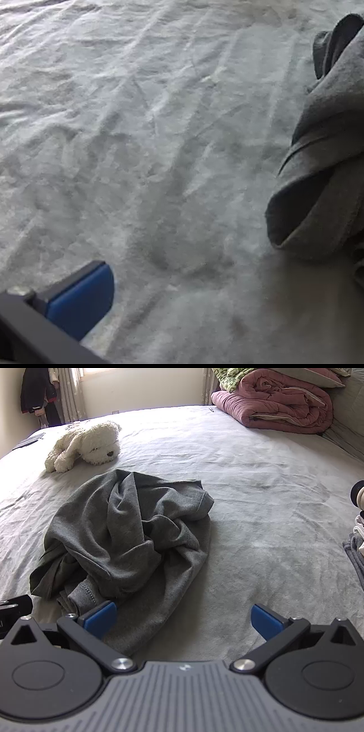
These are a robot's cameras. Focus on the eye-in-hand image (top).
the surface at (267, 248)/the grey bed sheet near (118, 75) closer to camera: surface at (267, 248)
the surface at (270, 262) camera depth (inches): 8.8
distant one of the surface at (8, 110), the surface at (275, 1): surface at (275, 1)
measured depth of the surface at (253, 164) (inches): 10.5
